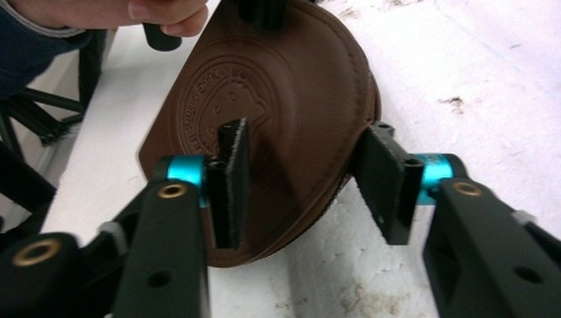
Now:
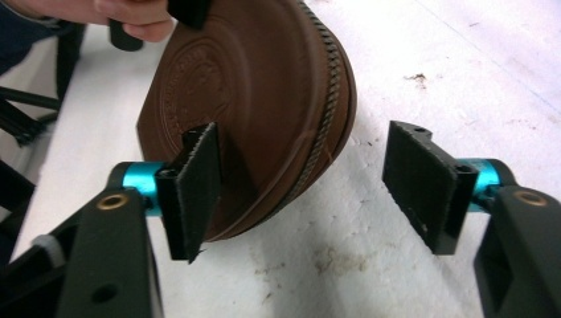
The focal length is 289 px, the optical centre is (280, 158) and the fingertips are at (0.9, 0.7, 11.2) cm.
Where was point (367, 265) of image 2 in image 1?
[399, 309]
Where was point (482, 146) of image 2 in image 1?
[529, 180]
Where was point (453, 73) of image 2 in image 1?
[493, 98]
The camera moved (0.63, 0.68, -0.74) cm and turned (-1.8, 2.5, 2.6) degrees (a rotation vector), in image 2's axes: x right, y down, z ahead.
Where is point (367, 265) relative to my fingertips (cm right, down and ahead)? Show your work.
Same point in image 1: (399, 309)
Lens distortion: small
Without the rotation = (399, 309) rotated by (1.8, -2.5, -2.6) degrees = (389, 290)
Shift in y = 290 - 265 = 25 px
Pixels from centre = 290 - 158 = 132 px
Depth = (focal length * move down - pixels from centre * move ahead) / shift = (289 * 0.68 - 132 * (-0.74)) / 25 = (196.52 - (-97.68)) / 25 = 294.2 / 25 = 11.8 cm
Right of the camera = (x - centre x) * depth / focal length = (367 - 280) * 11.8 / 289 = 3.6 cm
Down from the camera = (y - centre y) * depth / focal length = (265 - 158) * 11.8 / 289 = 4.4 cm
Offset = (right, down, depth) - fingertips = (3.6, 4.4, 11.8) - (0.9, 0.7, 11.2) = (2.7, 3.7, 0.6) cm
Between the fingers? no
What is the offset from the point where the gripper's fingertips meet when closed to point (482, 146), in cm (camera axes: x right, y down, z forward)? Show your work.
Same point in image 1: (529, 180)
Lens distortion: small
Without the rotation = (529, 180) rotated by (1.8, -2.5, -2.6) degrees = (508, 160)
Shift in x = 508 - 482 = 26 px
Pixels from centre = 508 - 280 = 228 px
Depth = (focal length * move right - pixels from centre * move ahead) / shift = (289 * 0.63 - 228 * (-0.74)) / 26 = (182.07 - (-168.72)) / 26 = 350.79 / 26 = 13.5 cm
Right of the camera: about 9.6 cm
Down from the camera: about -0.6 cm
Offset = (right, down, depth) - fingertips = (9.6, -0.6, 13.5) - (0.9, 0.7, 11.2) = (8.7, -1.3, 2.3) cm
Between the fingers? no
